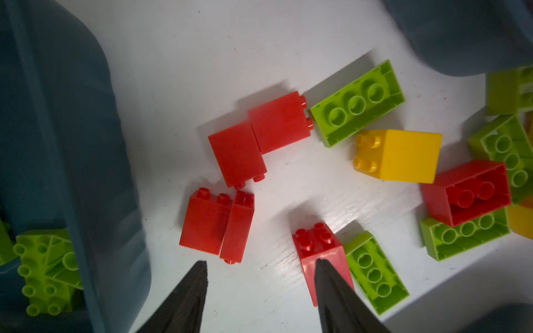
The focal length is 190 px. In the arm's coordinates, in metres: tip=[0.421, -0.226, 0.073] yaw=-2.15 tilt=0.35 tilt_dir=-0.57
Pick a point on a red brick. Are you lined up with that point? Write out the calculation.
Red brick: at (315, 245)
Going straight down, the gripper lands at: (261, 218)
Gap right in the image: about 0.041 m
Gap up in the image: about -0.012 m
Image right, in the arm's axes = (cos(yaw), sin(yaw)) = (cos(-2.15), sin(-2.15)) = (-0.547, -0.837)
Image up, in the arm's axes = (-sin(yaw), cos(yaw)) = (0.837, -0.547)
Move = gap right * image right + gap up * image up = 0.041 * (-0.547, -0.837) + (-0.012) * (0.837, -0.547) = (-0.032, -0.028) m
New position = tip + move = (0.421, -0.226) + (-0.032, -0.028) = (0.389, -0.254) m
Distance to move = sqrt((-0.032)^2 + (-0.028)^2) = 0.043 m
Lined up (within 0.02 m)? 0.043 >= 0.02, so no
